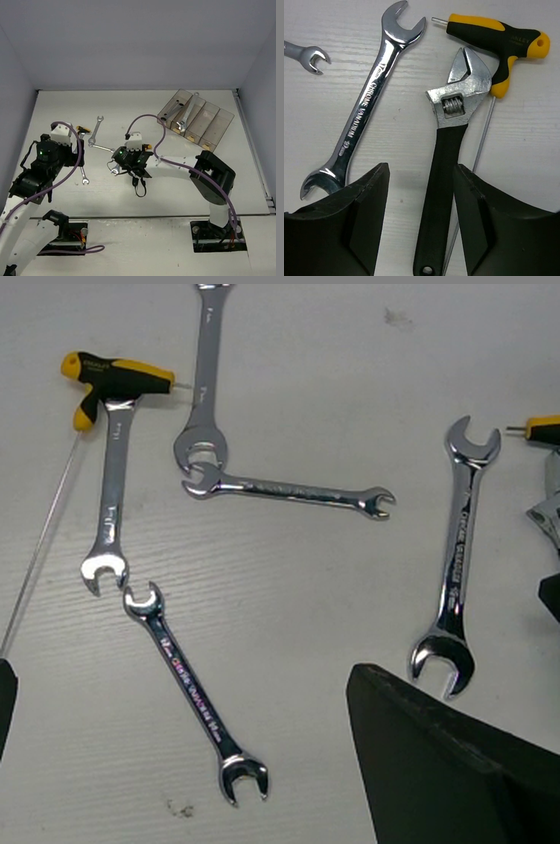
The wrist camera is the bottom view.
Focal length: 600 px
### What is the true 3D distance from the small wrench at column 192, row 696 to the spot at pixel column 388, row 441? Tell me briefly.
Somewhere around 20.9 centimetres.

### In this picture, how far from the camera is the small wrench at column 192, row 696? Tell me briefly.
34.5 centimetres from the camera.

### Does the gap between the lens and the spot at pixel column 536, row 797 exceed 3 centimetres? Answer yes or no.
yes

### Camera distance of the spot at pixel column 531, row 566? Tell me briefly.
Approximately 39.0 centimetres.

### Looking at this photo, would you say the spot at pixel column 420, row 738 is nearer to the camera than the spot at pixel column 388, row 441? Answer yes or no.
yes

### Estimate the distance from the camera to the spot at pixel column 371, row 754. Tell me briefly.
13.3 centimetres.

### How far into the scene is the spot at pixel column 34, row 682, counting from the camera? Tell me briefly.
Close to 34.1 centimetres.

